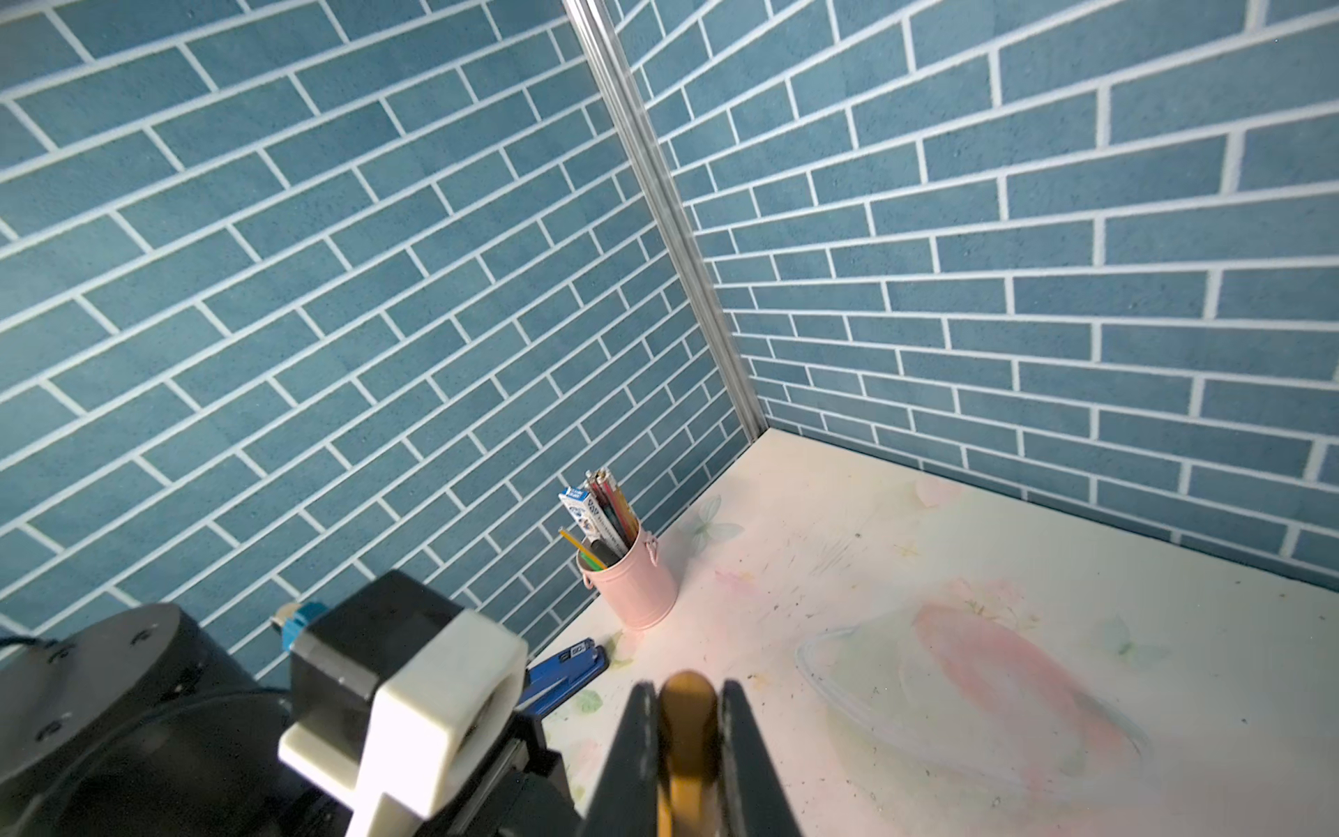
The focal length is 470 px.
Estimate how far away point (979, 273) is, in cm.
43.2
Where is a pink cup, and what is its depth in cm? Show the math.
Pixel: (639, 588)
Edge pixels: (604, 597), (666, 568)
Size in pixels = sqrt((666 - 604)^2 + (597 - 568)^2) = 68 px
True size ≈ 8.6 cm
Distance = focal length * true size / size in pixels = 470 * 8.6 / 68 = 59.4 cm
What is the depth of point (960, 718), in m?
0.40
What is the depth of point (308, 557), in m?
0.54
